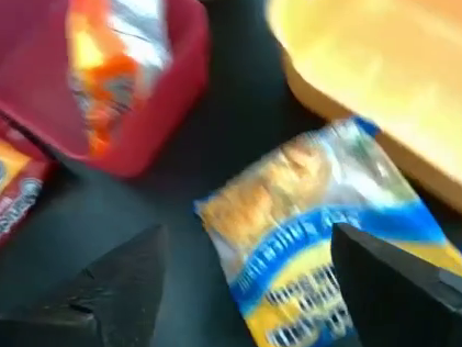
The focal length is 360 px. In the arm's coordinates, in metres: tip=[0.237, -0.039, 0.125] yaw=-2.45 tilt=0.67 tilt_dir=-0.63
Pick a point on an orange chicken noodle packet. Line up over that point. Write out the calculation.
Orange chicken noodle packet: at (114, 25)
Where the gripper would land: (277, 266)
Error right in the image ≈ -0.072 m
Error up in the image ≈ 0.113 m
Image right, in the arm's axes = (cos(yaw), sin(yaw)) = (cos(-2.45), sin(-2.45)) = (-0.770, -0.638)
Image up, in the arm's axes = (-sin(yaw), cos(yaw)) = (0.638, -0.770)
Move = error right * image right + error up * image up = -0.072 * (-0.770, -0.638) + 0.113 * (0.638, -0.770) = (0.128, -0.041) m
Target = tip + move = (0.237, -0.039) + (0.128, -0.041) = (0.365, -0.080) m
Distance to move = sqrt(0.128^2 + (-0.041)^2) = 0.134 m
Lined up before the move (within 0.02 m)? 0.134 >= 0.02, so no
